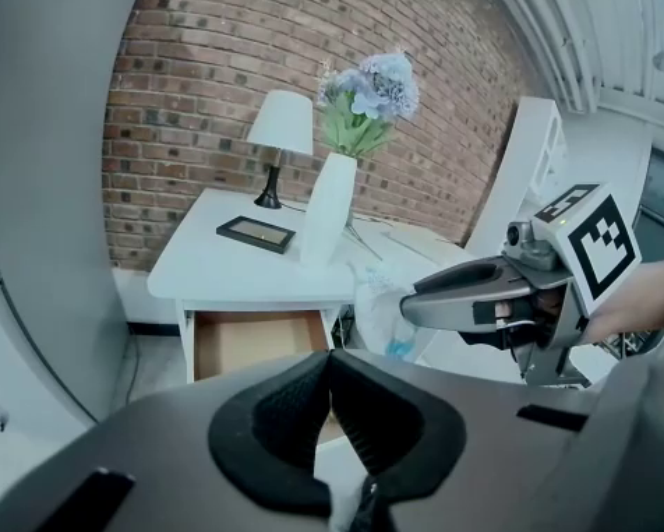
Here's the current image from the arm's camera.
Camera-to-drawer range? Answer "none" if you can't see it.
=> 484 millimeters
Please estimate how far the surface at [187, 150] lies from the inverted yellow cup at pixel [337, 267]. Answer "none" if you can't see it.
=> none
